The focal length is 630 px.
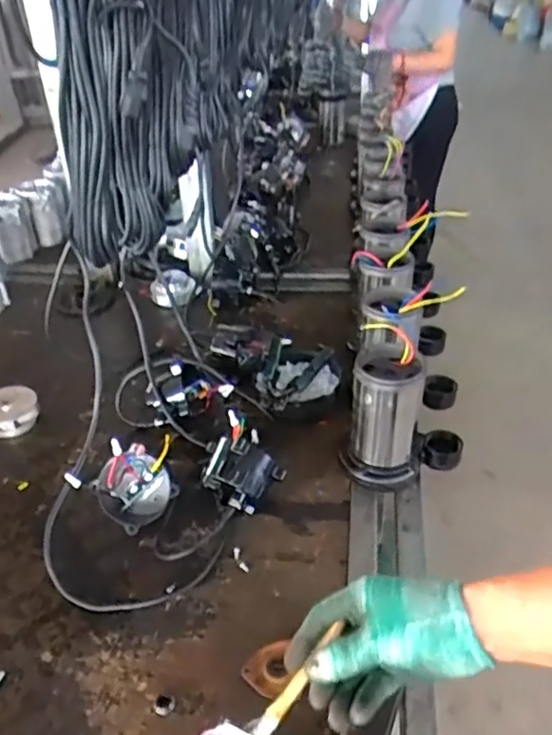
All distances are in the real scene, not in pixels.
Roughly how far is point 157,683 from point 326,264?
1.035 meters

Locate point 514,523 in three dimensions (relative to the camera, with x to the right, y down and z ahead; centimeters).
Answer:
(74.2, 48.7, 195.6)

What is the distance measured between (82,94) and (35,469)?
55.4 cm

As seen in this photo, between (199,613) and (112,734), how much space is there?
6.31 inches

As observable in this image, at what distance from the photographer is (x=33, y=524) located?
865mm

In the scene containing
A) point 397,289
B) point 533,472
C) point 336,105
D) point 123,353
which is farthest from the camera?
point 336,105

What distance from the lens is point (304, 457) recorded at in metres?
0.972

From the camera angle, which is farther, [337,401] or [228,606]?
[337,401]

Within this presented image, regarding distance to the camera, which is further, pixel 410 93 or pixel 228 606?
pixel 410 93

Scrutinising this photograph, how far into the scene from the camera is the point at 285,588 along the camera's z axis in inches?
29.89

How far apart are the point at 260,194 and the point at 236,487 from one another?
1.082 metres

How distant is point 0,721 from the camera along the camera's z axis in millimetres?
632

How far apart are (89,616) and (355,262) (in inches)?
26.87

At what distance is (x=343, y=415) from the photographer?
1013 mm

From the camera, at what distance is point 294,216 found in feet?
5.114

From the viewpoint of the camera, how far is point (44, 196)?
1.561 m

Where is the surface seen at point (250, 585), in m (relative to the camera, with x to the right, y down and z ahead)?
(-0.032, 0.269, 0.765)

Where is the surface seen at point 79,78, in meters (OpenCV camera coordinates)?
(-0.193, -0.282, 0.638)

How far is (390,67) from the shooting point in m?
2.252

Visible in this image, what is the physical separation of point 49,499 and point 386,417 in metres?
0.493

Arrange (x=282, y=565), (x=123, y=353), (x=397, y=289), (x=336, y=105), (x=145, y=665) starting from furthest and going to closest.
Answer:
(x=336, y=105) > (x=123, y=353) > (x=397, y=289) > (x=282, y=565) > (x=145, y=665)

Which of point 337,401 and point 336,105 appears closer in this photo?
point 337,401

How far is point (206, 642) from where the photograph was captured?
705mm
